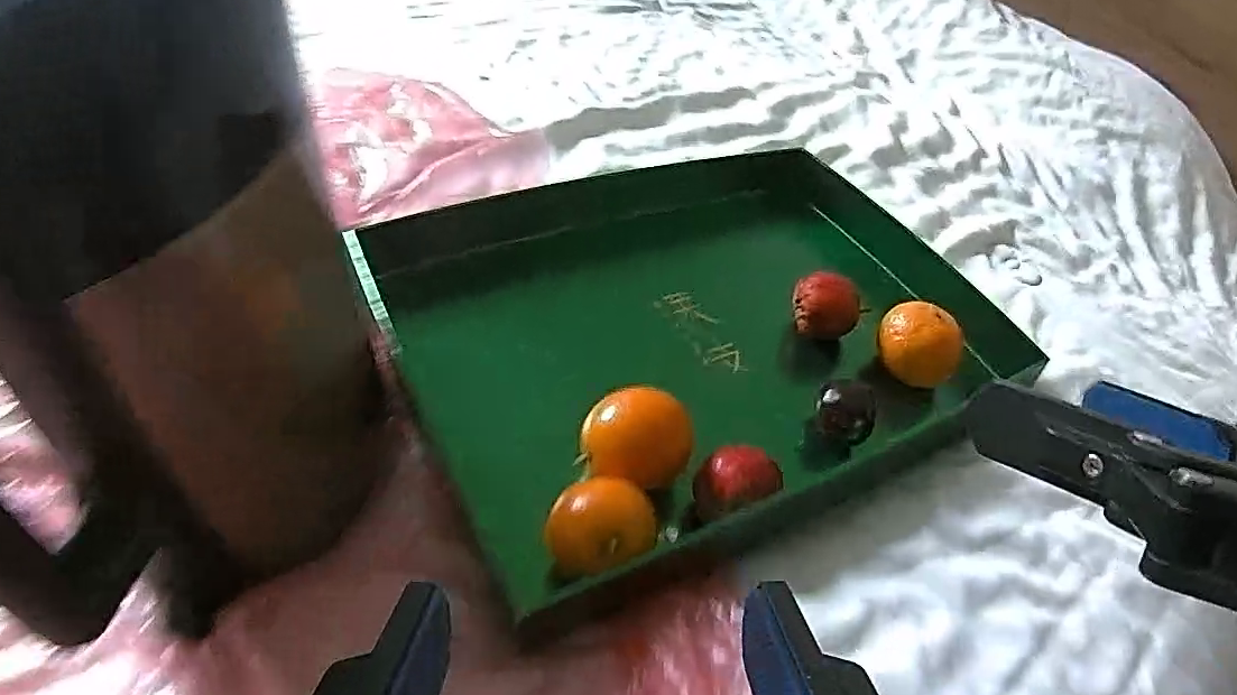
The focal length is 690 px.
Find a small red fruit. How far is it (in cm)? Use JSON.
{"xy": [825, 305], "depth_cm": 32.4}
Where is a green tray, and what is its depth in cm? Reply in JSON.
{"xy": [527, 305], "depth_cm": 34.1}
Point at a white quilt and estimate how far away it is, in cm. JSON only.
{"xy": [627, 11], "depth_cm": 67.1}
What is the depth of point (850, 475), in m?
0.252
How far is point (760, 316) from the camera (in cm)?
35.1
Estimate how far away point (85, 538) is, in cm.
14.8
